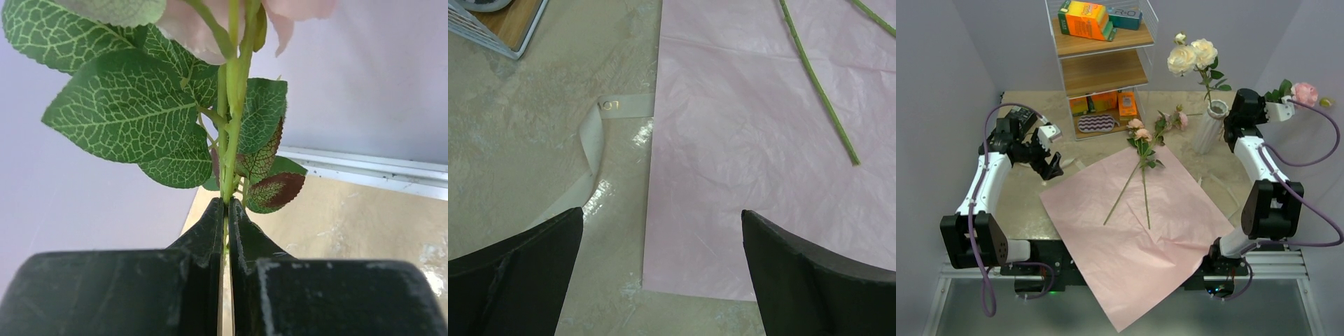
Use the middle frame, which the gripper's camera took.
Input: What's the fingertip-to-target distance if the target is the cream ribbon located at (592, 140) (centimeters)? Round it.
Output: 15
